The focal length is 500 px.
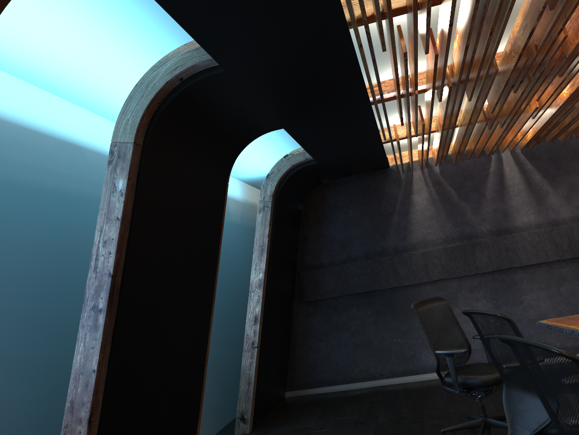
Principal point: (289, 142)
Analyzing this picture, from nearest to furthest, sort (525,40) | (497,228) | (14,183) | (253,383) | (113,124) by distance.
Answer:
1. (525,40)
2. (14,183)
3. (113,124)
4. (253,383)
5. (497,228)

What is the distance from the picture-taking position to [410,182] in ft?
25.1

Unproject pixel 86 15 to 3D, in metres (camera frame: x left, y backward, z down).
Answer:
(1.39, -3.40, -0.88)

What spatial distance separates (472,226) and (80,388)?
5841 millimetres

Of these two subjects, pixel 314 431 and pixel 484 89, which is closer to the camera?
pixel 484 89

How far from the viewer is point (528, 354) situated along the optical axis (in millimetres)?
2022

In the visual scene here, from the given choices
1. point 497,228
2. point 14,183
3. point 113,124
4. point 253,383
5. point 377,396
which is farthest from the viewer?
point 497,228

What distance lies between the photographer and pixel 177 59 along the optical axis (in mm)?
3367

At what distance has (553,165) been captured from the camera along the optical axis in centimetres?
721

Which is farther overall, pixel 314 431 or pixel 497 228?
pixel 497 228

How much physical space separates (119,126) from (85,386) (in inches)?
63.8

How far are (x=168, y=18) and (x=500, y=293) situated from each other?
19.6 ft

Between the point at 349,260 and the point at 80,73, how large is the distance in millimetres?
4957

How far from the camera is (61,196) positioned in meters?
4.29

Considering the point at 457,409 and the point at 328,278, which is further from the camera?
the point at 328,278

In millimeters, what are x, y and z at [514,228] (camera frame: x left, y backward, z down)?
(-3249, -7150, 1231)

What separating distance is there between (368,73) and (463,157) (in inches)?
181

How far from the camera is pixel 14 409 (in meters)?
3.34

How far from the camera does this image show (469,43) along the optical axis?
3300 mm

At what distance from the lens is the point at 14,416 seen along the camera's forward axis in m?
3.33

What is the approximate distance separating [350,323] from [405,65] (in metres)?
5.06

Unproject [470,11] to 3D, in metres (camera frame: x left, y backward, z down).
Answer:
(-1.08, -2.95, -0.78)

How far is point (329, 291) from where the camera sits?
7560 mm
